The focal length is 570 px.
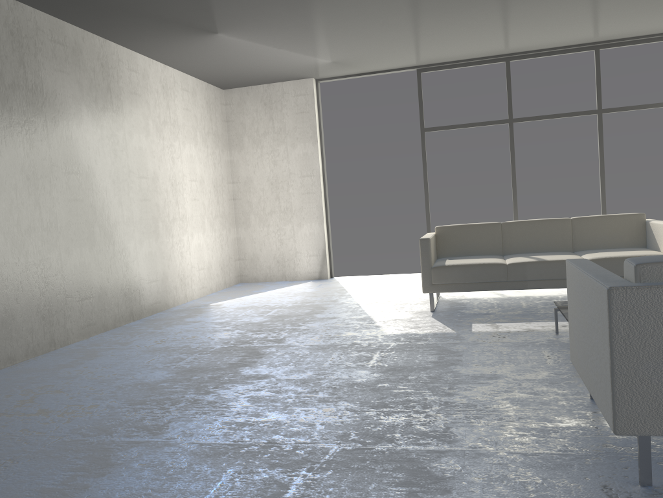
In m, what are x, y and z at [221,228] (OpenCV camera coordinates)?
(-1.36, -0.25, 7.07)

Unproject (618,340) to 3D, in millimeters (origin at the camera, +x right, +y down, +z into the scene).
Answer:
(824, 262, 1651)

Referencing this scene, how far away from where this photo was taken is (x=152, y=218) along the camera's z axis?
5.58 metres

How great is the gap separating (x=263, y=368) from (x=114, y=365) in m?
1.04

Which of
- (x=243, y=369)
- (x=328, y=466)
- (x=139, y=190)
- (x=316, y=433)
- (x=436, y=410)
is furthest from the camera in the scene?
(x=139, y=190)

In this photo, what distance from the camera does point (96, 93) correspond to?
485 cm

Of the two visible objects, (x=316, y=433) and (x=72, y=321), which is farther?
(x=72, y=321)

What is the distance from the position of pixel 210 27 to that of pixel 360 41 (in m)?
1.54

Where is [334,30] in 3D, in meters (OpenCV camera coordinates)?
(0.03, -2.00, 5.25)

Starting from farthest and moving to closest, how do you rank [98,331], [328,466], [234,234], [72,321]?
1. [234,234]
2. [98,331]
3. [72,321]
4. [328,466]

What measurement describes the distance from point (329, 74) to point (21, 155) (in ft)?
12.8

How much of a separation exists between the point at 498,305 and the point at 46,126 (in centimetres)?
374

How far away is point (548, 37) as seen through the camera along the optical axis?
606 centimetres

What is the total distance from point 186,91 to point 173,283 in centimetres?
217

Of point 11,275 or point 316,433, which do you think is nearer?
point 316,433

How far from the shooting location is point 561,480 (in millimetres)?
1757

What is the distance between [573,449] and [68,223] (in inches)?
153

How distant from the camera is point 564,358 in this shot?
120 inches

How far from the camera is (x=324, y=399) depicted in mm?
2664

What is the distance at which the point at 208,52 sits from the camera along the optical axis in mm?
5644

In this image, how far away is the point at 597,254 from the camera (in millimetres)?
4387

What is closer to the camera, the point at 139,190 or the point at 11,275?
the point at 11,275

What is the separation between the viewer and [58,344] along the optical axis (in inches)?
167
